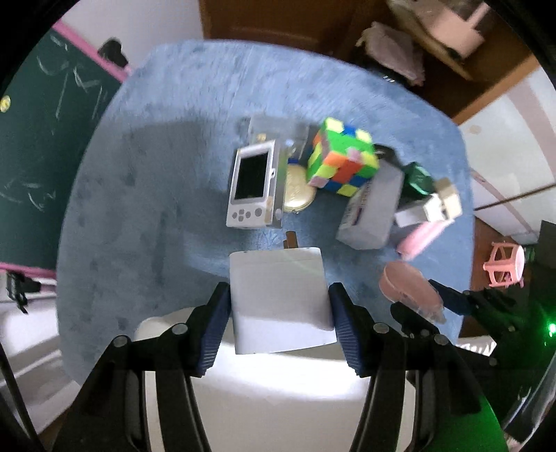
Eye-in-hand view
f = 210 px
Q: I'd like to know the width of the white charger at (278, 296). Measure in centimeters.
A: 5.1
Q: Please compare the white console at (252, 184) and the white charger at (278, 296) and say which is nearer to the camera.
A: white charger
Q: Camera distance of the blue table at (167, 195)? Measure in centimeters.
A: 23.6
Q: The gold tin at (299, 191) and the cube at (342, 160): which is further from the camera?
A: gold tin
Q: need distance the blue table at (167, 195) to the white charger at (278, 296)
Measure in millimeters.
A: 205
